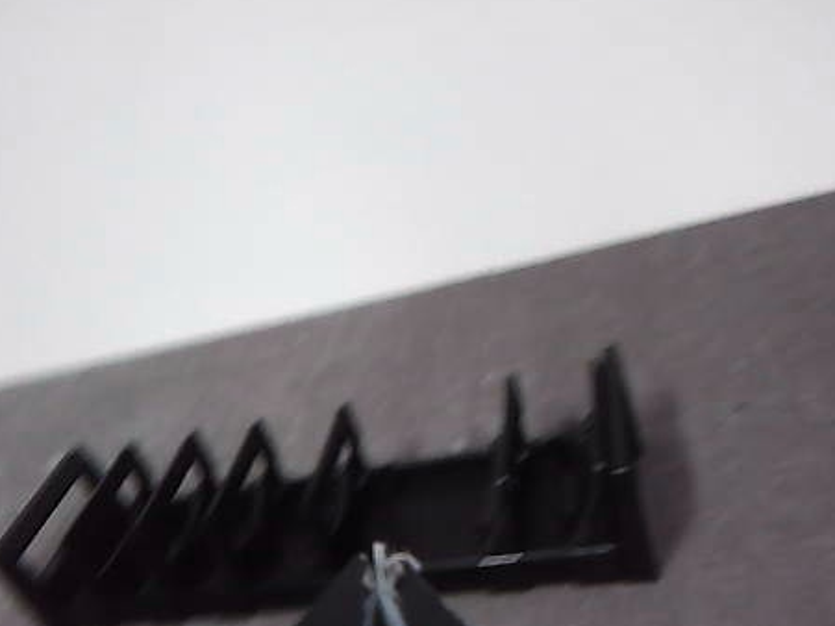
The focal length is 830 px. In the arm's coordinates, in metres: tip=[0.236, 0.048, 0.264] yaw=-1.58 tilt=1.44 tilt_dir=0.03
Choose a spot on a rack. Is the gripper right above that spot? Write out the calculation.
Rack: at (337, 500)
Spot straight below the gripper: below the picture
Error right in the picture ≈ -0.097 m
Error up in the picture ≈ 0.343 m
Picture right, in the arm's axes = (cos(yaw), sin(yaw)) = (cos(-1.58), sin(-1.58)) = (-0.009, -1.000)
Picture up, in the arm's axes = (-sin(yaw), cos(yaw)) = (1.000, -0.009)
Move = error right · picture right + error up · picture up = -0.097 · (-0.009, -1.000) + 0.343 · (1.000, -0.009) = (0.344, 0.094) m
Goal = tip + move = (0.236, 0.048) + (0.344, 0.094) = (0.580, 0.142) m
Distance to move = √(0.344² + 0.094²) = 0.357 m
Lined up (within 0.02 m)? 0.357 ≥ 0.02, so no
